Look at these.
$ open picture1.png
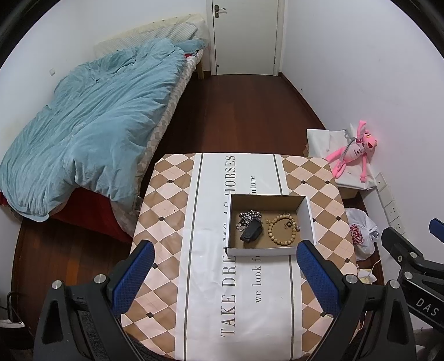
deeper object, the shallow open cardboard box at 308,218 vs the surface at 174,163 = The surface at 174,163.
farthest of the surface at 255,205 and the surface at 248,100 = The surface at 248,100.
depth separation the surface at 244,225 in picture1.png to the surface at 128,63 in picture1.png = 33.5 in.
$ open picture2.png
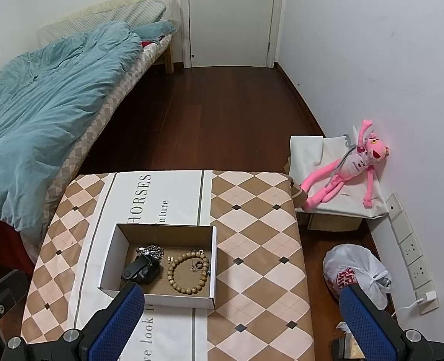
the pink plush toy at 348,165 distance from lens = 32.5 in.
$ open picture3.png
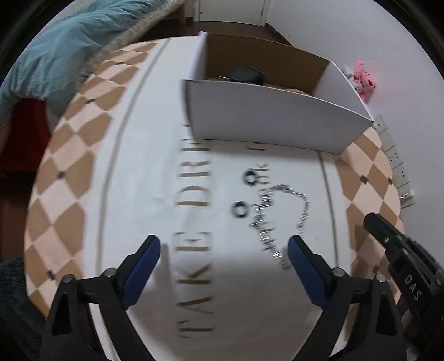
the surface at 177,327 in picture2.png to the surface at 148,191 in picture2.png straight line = 12.0 in.
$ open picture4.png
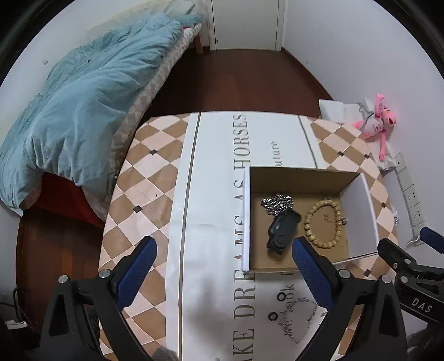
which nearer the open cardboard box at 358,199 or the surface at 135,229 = The open cardboard box at 358,199.
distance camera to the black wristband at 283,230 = 7.1 in.
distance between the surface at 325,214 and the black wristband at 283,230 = 4.4 in.
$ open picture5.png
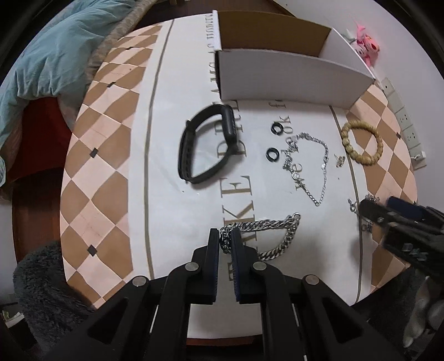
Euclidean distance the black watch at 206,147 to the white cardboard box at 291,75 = 4.5 in.
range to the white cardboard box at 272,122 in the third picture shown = 5.4 in.
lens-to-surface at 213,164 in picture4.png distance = 11.4 in.
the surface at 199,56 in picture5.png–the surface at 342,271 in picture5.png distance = 13.1 in.
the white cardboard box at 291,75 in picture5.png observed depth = 5.1 in.
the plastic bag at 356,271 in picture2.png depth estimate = 25.0 in.
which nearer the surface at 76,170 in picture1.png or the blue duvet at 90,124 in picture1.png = The surface at 76,170 in picture1.png.
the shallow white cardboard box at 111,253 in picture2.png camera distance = 13.7 in.
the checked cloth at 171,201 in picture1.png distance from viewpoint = 18.0 in.
